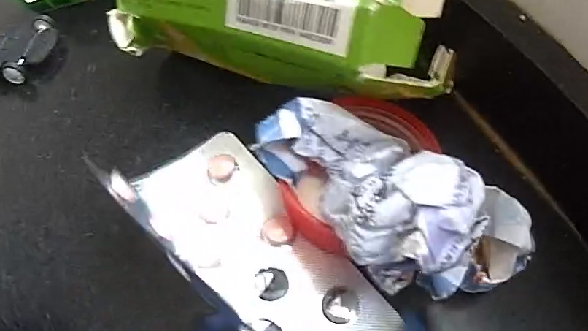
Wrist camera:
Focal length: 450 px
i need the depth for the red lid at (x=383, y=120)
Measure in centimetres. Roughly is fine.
It's about 14 centimetres away.
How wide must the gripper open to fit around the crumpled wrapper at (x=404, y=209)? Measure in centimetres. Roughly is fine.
3 centimetres wide.
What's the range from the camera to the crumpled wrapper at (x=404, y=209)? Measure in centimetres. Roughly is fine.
About 10 centimetres from the camera.
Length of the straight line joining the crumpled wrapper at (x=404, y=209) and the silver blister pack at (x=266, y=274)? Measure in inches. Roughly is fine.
Looks like 2 inches.
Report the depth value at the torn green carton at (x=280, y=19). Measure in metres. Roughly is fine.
The depth is 0.12 metres.
